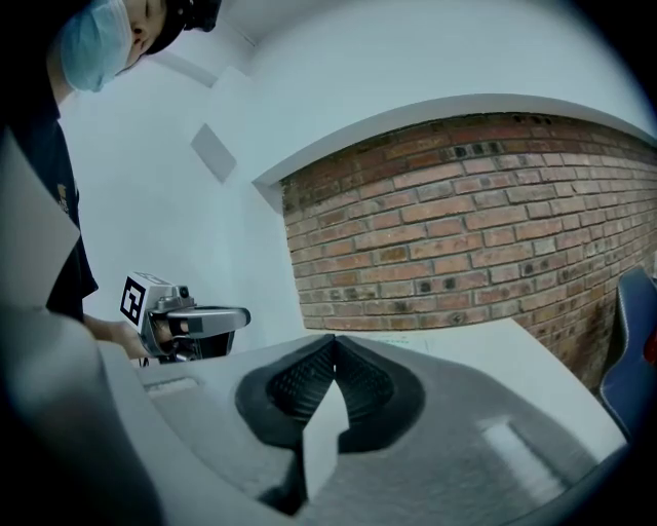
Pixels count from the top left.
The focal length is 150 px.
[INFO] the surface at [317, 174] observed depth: 23.5 in
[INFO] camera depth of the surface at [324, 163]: 22.8 in
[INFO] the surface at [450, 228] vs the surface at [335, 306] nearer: the surface at [450, 228]
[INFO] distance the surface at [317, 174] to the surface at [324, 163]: 2.0 in
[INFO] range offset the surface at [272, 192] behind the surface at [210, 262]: 6.5 in
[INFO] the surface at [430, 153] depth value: 16.2 in
